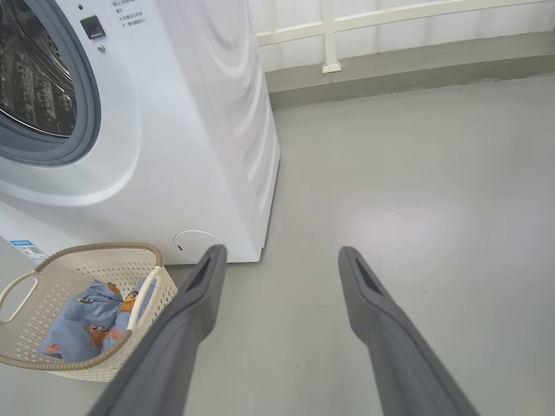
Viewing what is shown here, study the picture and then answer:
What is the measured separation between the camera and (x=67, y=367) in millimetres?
365

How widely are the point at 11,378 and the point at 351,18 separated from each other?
1329 mm

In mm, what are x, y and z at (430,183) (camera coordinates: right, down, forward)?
(356, -57, 672)

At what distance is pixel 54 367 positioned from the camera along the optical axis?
0.371 meters

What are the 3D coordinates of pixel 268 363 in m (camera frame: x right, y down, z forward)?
(-0.014, 0.247, 0.454)

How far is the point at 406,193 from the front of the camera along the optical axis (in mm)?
663

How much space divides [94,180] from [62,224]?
0.500 ft

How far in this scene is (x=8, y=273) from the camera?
2.414 ft

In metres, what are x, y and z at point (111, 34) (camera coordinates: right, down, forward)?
(-0.184, -0.193, 0.308)

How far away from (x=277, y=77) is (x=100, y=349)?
1.073m

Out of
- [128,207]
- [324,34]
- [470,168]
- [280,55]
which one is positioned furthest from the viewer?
[280,55]

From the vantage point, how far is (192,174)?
427 millimetres

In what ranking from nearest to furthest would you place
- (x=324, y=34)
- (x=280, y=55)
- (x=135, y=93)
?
(x=135, y=93) < (x=324, y=34) < (x=280, y=55)

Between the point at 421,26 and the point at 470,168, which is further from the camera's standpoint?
the point at 421,26

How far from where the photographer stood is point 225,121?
438mm

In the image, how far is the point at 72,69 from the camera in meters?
0.341

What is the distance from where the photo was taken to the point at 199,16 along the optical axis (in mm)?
361

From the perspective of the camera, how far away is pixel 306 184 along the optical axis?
0.761m

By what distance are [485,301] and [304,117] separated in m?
0.790

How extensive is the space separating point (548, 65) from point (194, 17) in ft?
3.718

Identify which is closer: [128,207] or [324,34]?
[128,207]

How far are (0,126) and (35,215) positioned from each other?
0.170 metres

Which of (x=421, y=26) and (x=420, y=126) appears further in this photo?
(x=421, y=26)
